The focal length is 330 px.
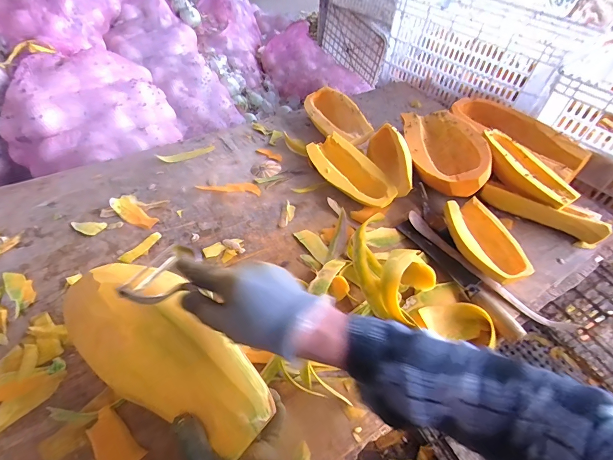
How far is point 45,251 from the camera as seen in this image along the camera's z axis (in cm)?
53.0

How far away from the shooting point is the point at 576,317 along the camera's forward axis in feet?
2.788

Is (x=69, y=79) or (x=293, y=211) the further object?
(x=69, y=79)

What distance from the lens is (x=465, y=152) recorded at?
0.702m

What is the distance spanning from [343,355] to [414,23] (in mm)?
1093

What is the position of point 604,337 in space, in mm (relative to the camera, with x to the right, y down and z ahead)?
(730, 264, 805)

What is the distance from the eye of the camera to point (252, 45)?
5.038 feet

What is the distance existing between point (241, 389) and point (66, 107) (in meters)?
0.864

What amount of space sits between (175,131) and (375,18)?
116.2cm

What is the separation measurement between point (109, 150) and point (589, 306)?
4.047 feet

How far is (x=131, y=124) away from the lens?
2.832ft

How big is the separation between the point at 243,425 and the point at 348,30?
1.832 m

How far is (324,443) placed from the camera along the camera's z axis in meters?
0.386

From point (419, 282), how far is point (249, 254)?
0.936ft

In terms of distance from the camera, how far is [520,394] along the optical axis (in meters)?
0.259

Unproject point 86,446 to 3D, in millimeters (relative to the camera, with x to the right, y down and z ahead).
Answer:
(-244, 240, 365)

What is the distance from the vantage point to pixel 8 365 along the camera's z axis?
1.336 ft

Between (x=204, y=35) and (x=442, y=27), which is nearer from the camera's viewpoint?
(x=442, y=27)

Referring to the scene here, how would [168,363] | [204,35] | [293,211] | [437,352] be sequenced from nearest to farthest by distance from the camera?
1. [437,352]
2. [168,363]
3. [293,211]
4. [204,35]

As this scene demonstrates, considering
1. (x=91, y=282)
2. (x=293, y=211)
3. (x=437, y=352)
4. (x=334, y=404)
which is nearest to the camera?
(x=437, y=352)

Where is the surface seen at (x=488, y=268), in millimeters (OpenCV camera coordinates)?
(290, 62, 525)

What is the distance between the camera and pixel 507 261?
0.559m
